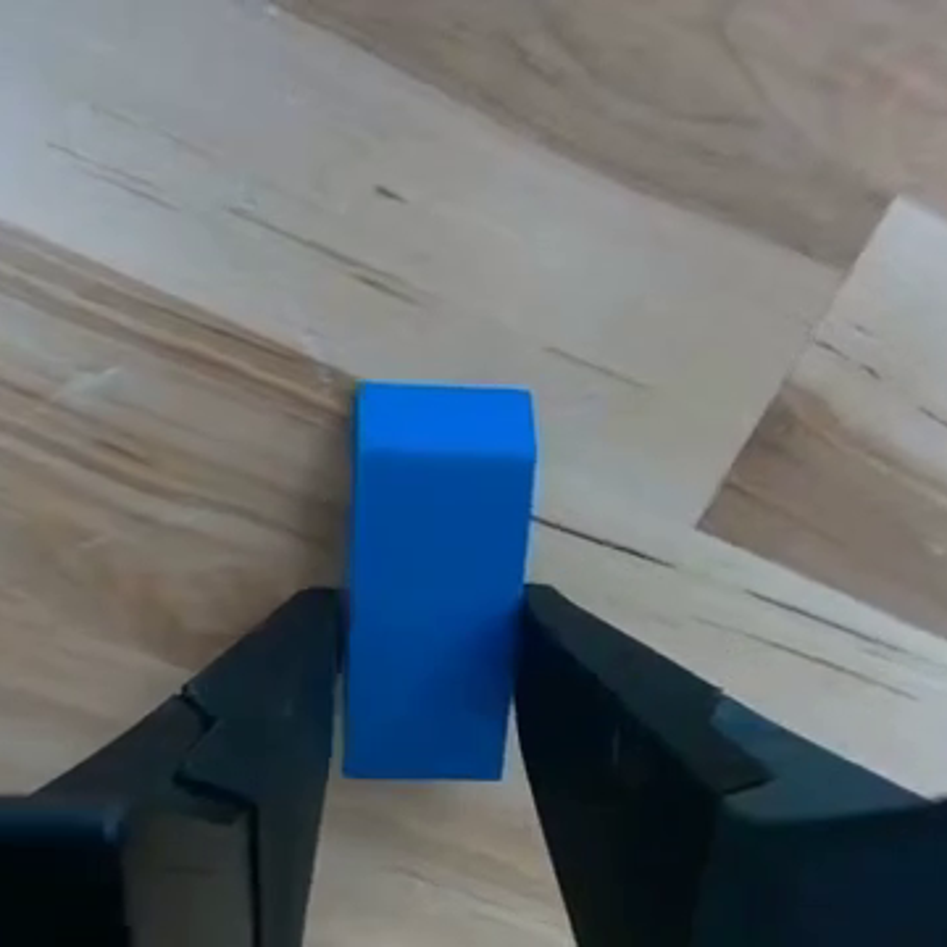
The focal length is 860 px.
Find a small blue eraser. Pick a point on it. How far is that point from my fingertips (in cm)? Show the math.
Where the fingertips would meet: pixel (434, 631), depth ≈ 11.0 cm
Small blue eraser: pixel (445, 435), depth ≈ 9.0 cm
Ahead = object depth - fingertip depth = 9.0 - 11.0 = -2.0 cm
Right of the fingertips ≈ -0.1 cm
Down from the fingertips ≈ -2.4 cm
Straight-line distance = √(ahead² + right² + down²) = √((-2.0)² + (-0.1)² + (-2.4)²) = 3.1 cm
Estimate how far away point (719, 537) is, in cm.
10.0
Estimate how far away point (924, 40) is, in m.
0.085
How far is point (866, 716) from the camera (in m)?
0.107
